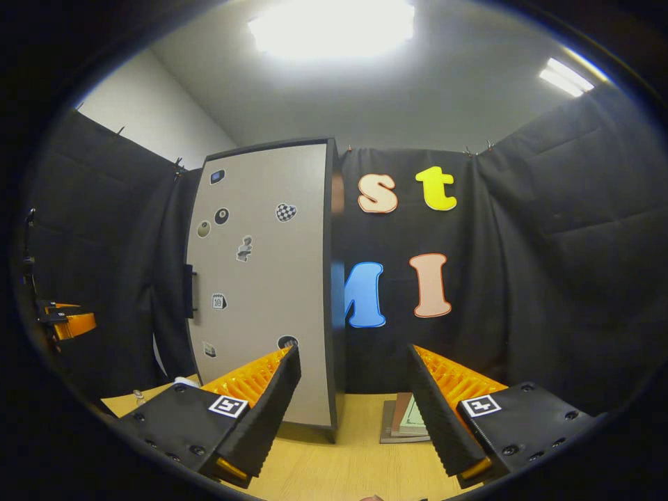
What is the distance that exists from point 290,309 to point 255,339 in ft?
0.450

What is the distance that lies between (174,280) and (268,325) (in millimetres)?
1107

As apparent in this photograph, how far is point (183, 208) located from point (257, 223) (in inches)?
45.76

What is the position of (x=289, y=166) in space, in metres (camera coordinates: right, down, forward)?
(-0.118, -0.245, 0.534)

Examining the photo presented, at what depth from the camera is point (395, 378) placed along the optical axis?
81.1 centimetres

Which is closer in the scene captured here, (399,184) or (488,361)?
(488,361)

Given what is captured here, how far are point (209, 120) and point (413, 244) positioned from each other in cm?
301.4

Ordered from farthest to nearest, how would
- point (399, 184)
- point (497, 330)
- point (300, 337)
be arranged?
point (399, 184) → point (497, 330) → point (300, 337)

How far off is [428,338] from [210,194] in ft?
3.338

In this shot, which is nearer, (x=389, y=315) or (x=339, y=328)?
(x=339, y=328)

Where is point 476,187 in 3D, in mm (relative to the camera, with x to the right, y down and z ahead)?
(699, -364, 906)

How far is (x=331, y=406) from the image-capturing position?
42.2cm

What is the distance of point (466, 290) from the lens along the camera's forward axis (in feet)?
2.722

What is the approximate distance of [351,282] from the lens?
0.927 metres

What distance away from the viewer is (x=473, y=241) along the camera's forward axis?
86.4 cm

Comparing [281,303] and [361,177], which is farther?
[361,177]

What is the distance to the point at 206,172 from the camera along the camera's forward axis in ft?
1.969

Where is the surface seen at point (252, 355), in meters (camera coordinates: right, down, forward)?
(-0.210, 0.292, 0.474)

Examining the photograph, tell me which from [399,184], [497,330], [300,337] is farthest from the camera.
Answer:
[399,184]

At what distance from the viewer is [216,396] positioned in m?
0.066

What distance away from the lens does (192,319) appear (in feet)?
1.713

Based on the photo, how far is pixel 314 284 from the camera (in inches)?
18.50

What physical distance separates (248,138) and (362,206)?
8.733ft
